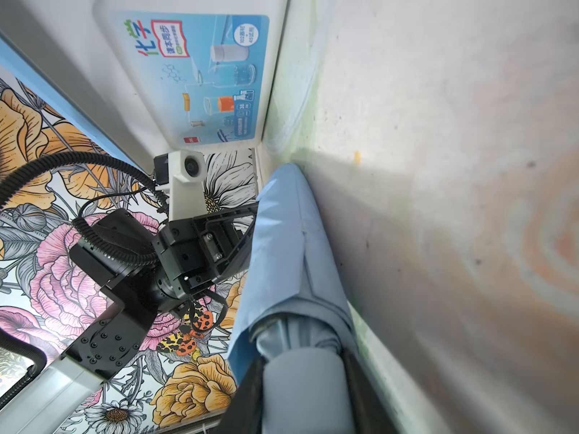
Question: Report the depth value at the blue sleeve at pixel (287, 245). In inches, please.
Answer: 4.8 inches

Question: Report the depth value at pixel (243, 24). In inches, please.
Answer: 7.2 inches

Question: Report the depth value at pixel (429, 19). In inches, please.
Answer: 2.7 inches

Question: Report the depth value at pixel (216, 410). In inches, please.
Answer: 26.9 inches

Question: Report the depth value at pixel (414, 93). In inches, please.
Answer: 3.0 inches

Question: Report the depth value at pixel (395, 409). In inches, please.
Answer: 4.4 inches

